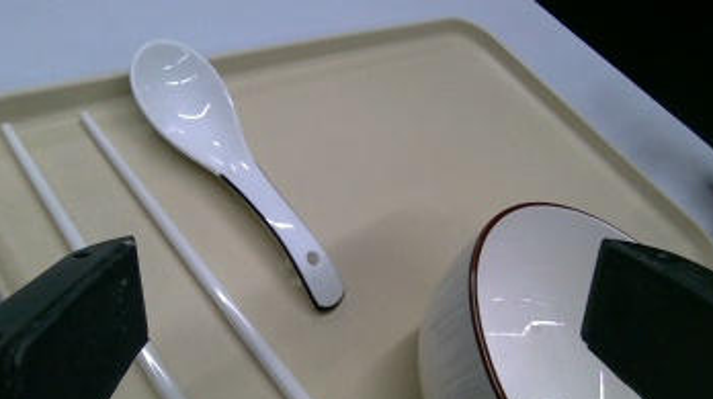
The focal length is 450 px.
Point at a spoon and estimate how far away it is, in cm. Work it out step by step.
Pixel: (177, 84)
Endpoints: (144, 45), (337, 302)
Size in pixels = √((337 - 144)² + (302 - 45)²) = 321 px
Actual size ≈ 13.5 cm
Depth = focal length × actual size / size in pixels = 450 × 13.5 / 321 = 18.9 cm
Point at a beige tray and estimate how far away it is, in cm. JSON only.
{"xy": [412, 136], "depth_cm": 26.5}
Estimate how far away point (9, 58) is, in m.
0.19
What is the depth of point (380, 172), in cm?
23.6
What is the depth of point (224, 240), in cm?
17.9
